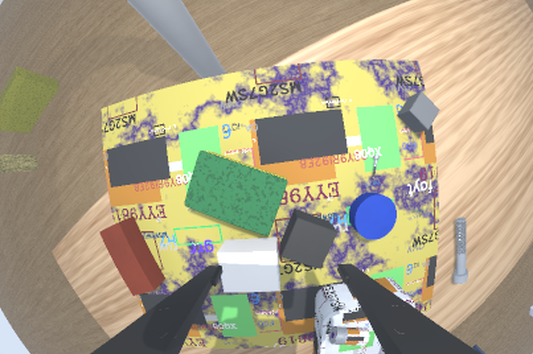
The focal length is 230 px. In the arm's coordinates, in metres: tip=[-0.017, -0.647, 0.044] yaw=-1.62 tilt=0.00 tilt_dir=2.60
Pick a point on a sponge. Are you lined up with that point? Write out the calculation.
Sponge: at (236, 192)
Spot straight below the gripper: (279, 215)
Error right in the picture ≈ -0.041 m
Error up in the picture ≈ 0.032 m
Picture right, in the arm's axes = (cos(yaw), sin(yaw)) = (cos(-1.62), sin(-1.62)) = (-0.049, -0.999)
Picture up, in the arm's axes = (-sin(yaw), cos(yaw)) = (0.999, -0.049)
Move = error right × picture right + error up × picture up = -0.041 × (-0.049, -0.999) + 0.032 × (0.999, -0.049) = (0.034, 0.039) m
Goal = tip + move = (-0.017, -0.647) + (0.034, 0.039) = (0.017, -0.608) m
Length of the move = √(0.034² + 0.039²) = 0.052 m
Lined up (within 0.02 m)? 0.052 ≥ 0.02, so no
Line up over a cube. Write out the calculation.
Cube: at (307, 239)
Spot straight below the gripper: (279, 215)
Error right in the picture ≈ 0.027 m
Error up in the picture ≈ -0.015 m
Picture right, in the arm's axes = (cos(yaw), sin(yaw)) = (cos(-1.62), sin(-1.62)) = (-0.049, -0.999)
Picture up, in the arm's axes = (-sin(yaw), cos(yaw)) = (0.999, -0.049)
Move = error right × picture right + error up × picture up = 0.027 × (-0.049, -0.999) + (-0.015) × (0.999, -0.049) = (-0.016, -0.026) m
Goal = tip + move = (-0.017, -0.647) + (-0.016, -0.026) = (-0.033, -0.673) m
Length of the move = √((-0.016)² + (-0.026)²) = 0.031 m
Lined up before the move (within 0.02 m)? 0.031 ≥ 0.02, so no
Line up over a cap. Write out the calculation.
Cap: at (373, 215)
Spot straight below the gripper: (279, 215)
Error right in the picture ≈ 0.103 m
Error up in the picture ≈ 0.000 m
Picture right, in the arm's axes = (cos(yaw), sin(yaw)) = (cos(-1.62), sin(-1.62)) = (-0.049, -0.999)
Picture up, in the arm's axes = (-sin(yaw), cos(yaw)) = (0.999, -0.049)
Move = error right × picture right + error up × picture up = 0.103 × (-0.049, -0.999) + 0.000 × (0.999, -0.049) = (-0.005, -0.103) m
Goal = tip + move = (-0.017, -0.647) + (-0.005, -0.103) = (-0.022, -0.750) m
Length of the move = √((-0.005)² + (-0.103)²) = 0.103 m
Lined up before the move (within 0.02 m)? 0.103 ≥ 0.02, so no
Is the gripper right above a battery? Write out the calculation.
Battery: at (349, 336)
Spot straight below the gripper: (279, 215)
Error right in the picture ≈ 0.089 m
Error up in the picture ≈ -0.166 m
Picture right, in the arm's axes = (cos(yaw), sin(yaw)) = (cos(-1.62), sin(-1.62)) = (-0.049, -0.999)
Picture up, in the arm's axes = (-sin(yaw), cos(yaw)) = (0.999, -0.049)
Move = error right × picture right + error up × picture up = 0.089 × (-0.049, -0.999) + (-0.166) × (0.999, -0.049) = (-0.170, -0.081) m
Goal = tip + move = (-0.017, -0.647) + (-0.170, -0.081) = (-0.187, -0.728) m
Length of the move = √((-0.170)² + (-0.081)²) = 0.188 m
Lined up (within 0.02 m)? 0.188 ≥ 0.02, so no
